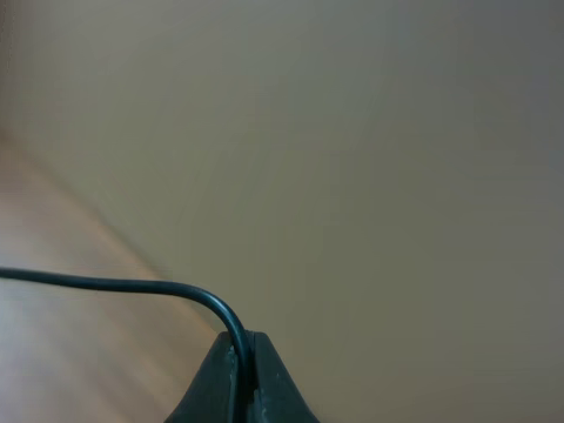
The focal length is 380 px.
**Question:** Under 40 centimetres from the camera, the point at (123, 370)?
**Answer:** Nope.

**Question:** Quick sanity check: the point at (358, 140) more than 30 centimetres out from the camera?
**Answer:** Yep.

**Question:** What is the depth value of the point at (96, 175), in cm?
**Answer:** 74.4 centimetres.

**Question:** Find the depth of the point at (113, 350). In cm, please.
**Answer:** 53.7 centimetres.

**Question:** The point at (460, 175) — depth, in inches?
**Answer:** 19.0 inches.

